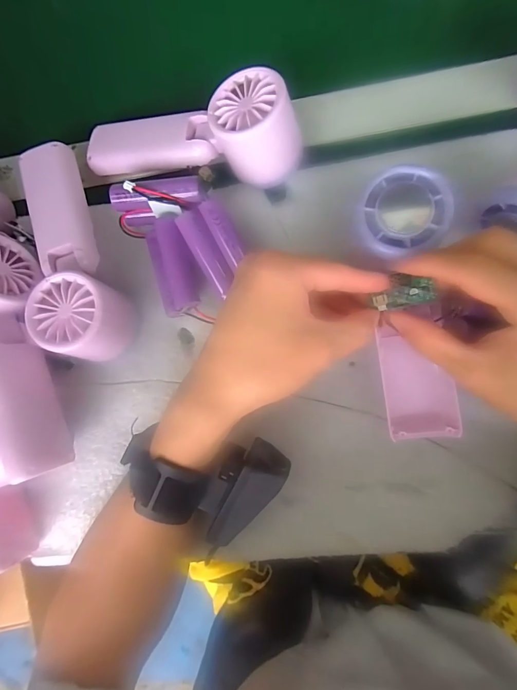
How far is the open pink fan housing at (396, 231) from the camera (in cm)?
22.7
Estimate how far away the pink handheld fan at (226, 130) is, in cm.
27.4
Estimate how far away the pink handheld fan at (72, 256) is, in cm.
26.1
